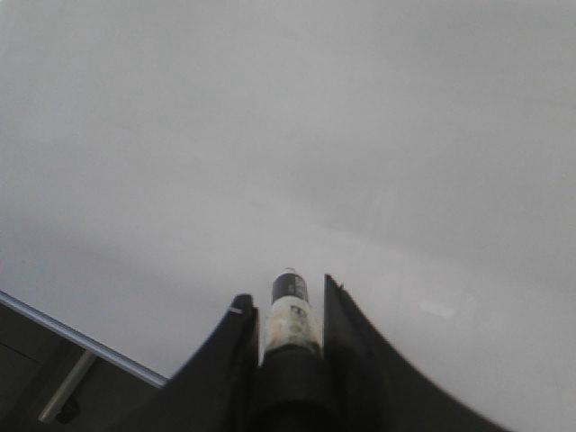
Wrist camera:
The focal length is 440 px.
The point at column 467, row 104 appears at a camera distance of 21.1 cm.
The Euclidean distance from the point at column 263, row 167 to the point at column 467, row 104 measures 12.3 cm.
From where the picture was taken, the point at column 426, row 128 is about 22.3 cm away.
